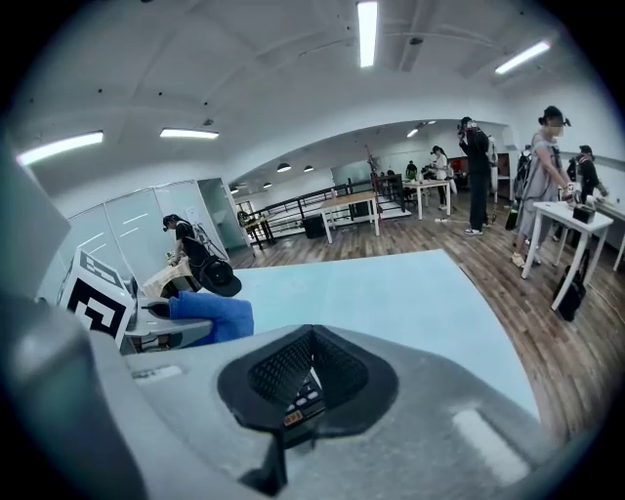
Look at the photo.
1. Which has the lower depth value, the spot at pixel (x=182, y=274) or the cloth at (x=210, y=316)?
The cloth at (x=210, y=316), it seems.
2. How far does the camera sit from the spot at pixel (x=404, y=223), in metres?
The spot at pixel (x=404, y=223) sits about 2.795 metres away.
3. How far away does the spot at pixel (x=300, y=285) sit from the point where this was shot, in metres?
I'd estimate 0.554 metres.
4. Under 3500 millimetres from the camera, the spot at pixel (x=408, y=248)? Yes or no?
Yes
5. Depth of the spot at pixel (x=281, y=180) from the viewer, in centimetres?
Maybe 501.9 centimetres.
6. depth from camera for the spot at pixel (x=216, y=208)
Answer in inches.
The depth is 157.3 inches.
